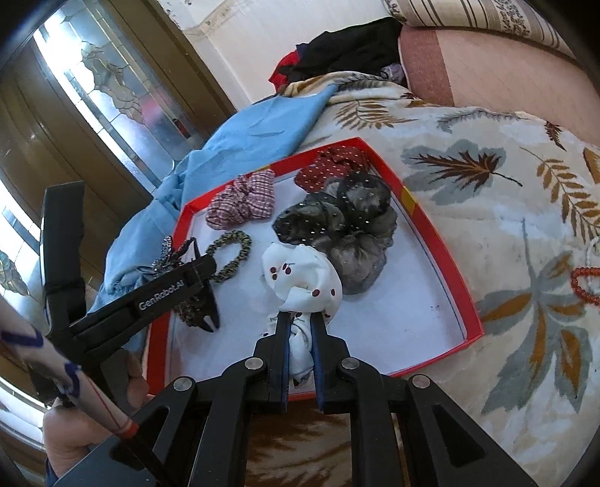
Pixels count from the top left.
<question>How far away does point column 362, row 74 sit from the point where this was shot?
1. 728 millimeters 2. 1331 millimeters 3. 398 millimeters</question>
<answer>3.</answer>
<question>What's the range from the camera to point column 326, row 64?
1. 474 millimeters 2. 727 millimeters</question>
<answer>1.</answer>
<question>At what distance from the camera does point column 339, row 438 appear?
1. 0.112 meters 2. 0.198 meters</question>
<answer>1.</answer>
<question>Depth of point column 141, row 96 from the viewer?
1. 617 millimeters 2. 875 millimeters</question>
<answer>1.</answer>
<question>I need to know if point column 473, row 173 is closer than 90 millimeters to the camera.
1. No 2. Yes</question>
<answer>1.</answer>
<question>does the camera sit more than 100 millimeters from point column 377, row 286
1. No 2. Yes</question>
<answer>2.</answer>
